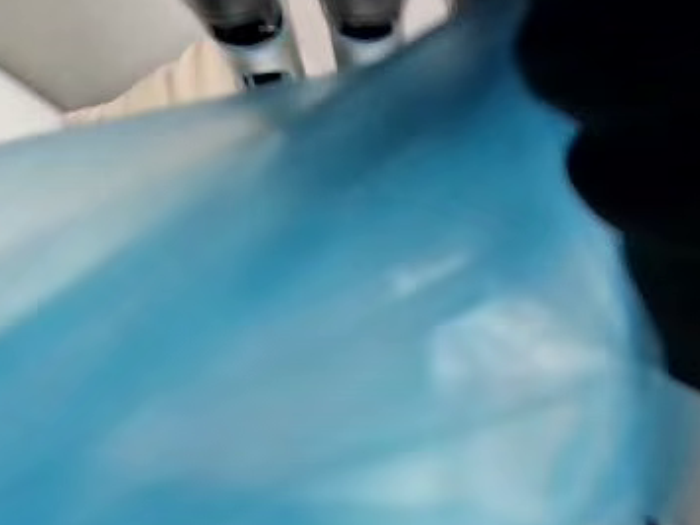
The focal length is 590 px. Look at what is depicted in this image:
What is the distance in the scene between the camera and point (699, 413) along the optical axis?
7.6 cm

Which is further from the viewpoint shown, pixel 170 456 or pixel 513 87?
pixel 170 456

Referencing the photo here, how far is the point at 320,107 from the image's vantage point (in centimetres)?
16.0

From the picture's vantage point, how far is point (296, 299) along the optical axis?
5.94 inches

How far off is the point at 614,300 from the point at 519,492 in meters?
0.056

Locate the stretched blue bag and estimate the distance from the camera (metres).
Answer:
[239,415], 0.152 metres

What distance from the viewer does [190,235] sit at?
0.158 meters

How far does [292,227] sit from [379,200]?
2.4 centimetres

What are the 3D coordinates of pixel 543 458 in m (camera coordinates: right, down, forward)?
(0.049, 0.049, 0.142)

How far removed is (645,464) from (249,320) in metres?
0.098

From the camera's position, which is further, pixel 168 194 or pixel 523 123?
pixel 168 194

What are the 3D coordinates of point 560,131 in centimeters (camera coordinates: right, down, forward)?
(3.9, -2.4, 10.9)

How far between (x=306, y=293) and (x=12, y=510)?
0.090 meters

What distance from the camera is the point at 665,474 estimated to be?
8.7 centimetres

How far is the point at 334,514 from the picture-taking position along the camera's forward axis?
15.1 centimetres

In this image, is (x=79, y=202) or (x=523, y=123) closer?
(x=523, y=123)

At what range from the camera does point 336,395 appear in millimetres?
151

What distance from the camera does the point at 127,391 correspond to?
0.156m
